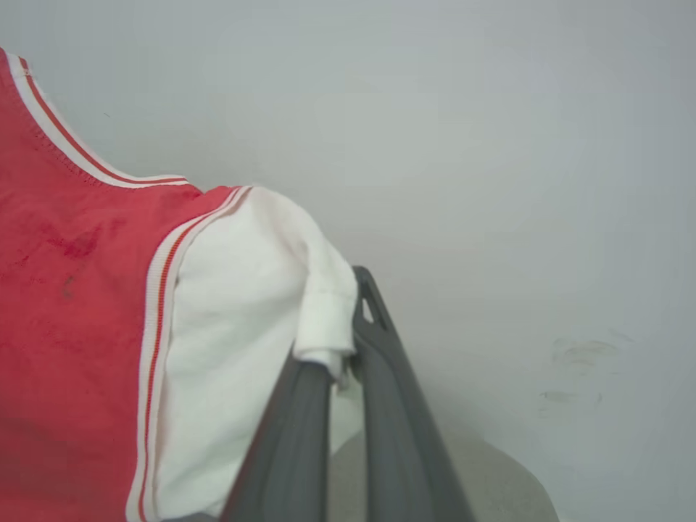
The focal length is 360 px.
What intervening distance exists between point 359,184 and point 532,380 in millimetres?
419

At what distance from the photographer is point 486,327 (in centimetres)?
54.9

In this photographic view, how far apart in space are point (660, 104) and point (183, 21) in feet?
1.850

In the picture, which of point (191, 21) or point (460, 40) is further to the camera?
point (191, 21)

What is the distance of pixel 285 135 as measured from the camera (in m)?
0.492

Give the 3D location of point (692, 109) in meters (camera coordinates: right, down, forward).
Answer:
(0.331, -0.146, 0.326)

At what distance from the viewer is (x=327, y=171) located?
50.0cm

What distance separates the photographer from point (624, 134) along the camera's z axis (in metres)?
0.360

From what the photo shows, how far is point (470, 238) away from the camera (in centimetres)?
49.1

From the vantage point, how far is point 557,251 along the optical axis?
1.530 ft

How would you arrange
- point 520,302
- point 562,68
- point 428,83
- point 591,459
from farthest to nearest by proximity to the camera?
point 591,459, point 520,302, point 428,83, point 562,68

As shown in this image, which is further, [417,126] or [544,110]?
[417,126]

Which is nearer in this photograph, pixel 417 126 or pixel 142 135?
pixel 417 126

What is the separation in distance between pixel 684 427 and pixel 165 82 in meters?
0.951

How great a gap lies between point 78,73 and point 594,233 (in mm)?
785

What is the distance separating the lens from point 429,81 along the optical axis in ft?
1.347

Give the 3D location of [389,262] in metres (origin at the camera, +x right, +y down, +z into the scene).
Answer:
(0.063, 0.002, 0.541)

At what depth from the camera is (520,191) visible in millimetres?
441

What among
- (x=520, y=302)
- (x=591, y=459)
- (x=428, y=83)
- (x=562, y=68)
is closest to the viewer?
(x=562, y=68)

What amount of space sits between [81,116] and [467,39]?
1.988 ft

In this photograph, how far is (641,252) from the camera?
1.431ft

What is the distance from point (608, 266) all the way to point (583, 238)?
5.3cm

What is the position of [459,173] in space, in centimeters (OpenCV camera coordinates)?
(14.2, -11.2, 45.4)
